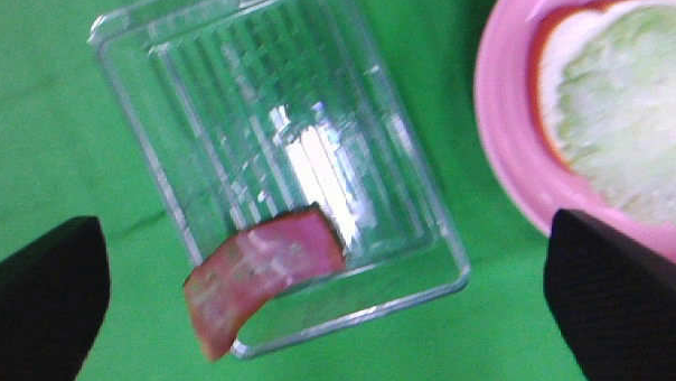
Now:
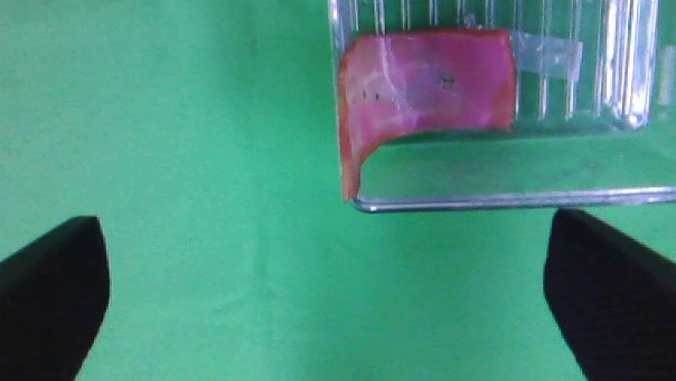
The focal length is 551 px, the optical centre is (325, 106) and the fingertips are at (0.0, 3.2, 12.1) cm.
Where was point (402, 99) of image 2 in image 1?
[272, 267]
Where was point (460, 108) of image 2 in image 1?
[311, 262]
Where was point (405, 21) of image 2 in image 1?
[256, 218]
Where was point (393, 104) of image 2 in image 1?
[266, 273]
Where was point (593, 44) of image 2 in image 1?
[379, 199]
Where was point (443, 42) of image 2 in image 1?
[281, 226]
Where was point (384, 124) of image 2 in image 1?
[262, 290]
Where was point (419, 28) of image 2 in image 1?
[266, 220]
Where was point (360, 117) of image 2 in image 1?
[235, 294]
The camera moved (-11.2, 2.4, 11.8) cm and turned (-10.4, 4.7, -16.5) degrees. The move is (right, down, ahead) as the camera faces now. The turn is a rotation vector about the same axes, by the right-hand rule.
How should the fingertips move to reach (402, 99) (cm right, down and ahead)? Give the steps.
Same point in image 1: (272, 267)
Lens distortion: small
Corrected for the turn = (272, 267) rotated by (10.4, -4.7, 16.5) degrees = (200, 138)
Shift in x = 200 − 402 = -202 px
Pixels from centre = 200 − 325 = -125 px
Depth = (focal length × move right − pixels from centre × move ahead) ÷ shift = (551 × (-11.2) − (-125) × 11.8) ÷ (-202) = (-6171.2 − (-1475)) ÷ (-202) = -4696.2 ÷ (-202) = 23.2 cm
Right of the camera = (x − centre x) × depth ÷ focal length = (402 − 325) × 23.2 ÷ 551 = 3.2 cm
Down from the camera = (y − centre y) × depth ÷ focal length = (99 − 106) × 23.2 ÷ 551 = -0.3 cm
From the fingertips = (right, down, depth) − fingertips = (3.2, -0.3, 23.2) − (0.0, 3.2, 12.1) = (3.2, -3.5, 11.1) cm
Would closing now pinch that exact spot? no
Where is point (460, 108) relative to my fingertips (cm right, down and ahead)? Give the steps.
Same point in image 1: (311, 262)
Lens distortion: small
Corrected for the turn = (311, 262) rotated by (10.4, -4.7, 16.5) degrees = (239, 144)
Shift in x = 239 − 460 = -221 px
Pixels from centre = 239 − 325 = -86 px
Depth = (focal length × move right − pixels from centre × move ahead) ÷ shift = (551 × (-11.2) − (-86) × 11.8) ÷ (-221) = (-6171.2 − (-1014.8)) ÷ (-221) = -5156.4 ÷ (-221) = 23.3 cm
Right of the camera = (x − centre x) × depth ÷ focal length = (460 − 325) × 23.3 ÷ 551 = 5.7 cm
Down from the camera = (y − centre y) × depth ÷ focal length = (108 − 106) × 23.3 ÷ 551 = 0.1 cm
From the fingertips = (right, down, depth) − fingertips = (5.7, 0.1, 23.3) − (0.0, 3.2, 12.1) = (5.7, -3.1, 11.2) cm
Would closing now pinch that exact spot? no
